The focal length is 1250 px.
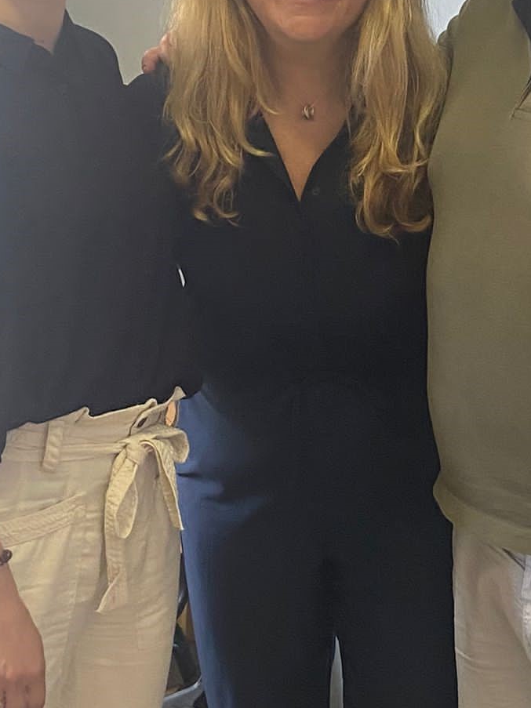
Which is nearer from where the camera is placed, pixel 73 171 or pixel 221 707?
pixel 73 171

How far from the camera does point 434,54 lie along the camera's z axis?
1.48 meters

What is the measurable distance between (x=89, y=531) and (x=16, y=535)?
82 millimetres

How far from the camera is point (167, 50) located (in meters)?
1.55

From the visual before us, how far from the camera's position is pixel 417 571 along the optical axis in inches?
60.0

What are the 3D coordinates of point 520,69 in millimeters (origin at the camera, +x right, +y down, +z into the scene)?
(284, -317, 1363)

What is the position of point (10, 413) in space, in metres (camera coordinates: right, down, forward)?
(-0.26, 0.06, 1.31)

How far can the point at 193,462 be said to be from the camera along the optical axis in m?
1.57

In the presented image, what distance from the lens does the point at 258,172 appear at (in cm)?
147

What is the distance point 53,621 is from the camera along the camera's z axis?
136 centimetres

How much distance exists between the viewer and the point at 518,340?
1.30 m

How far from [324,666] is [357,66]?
749mm

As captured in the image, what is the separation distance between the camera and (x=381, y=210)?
56.8 inches

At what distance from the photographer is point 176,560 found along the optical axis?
59.0 inches

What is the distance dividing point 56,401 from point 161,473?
16 cm

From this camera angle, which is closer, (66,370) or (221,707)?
(66,370)

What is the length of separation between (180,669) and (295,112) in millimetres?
1035

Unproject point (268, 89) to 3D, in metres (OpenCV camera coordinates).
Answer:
(0.00, -0.33, 1.52)

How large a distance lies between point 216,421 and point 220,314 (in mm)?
135

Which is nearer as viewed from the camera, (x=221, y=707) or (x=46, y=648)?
(x=46, y=648)

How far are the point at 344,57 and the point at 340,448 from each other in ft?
1.57
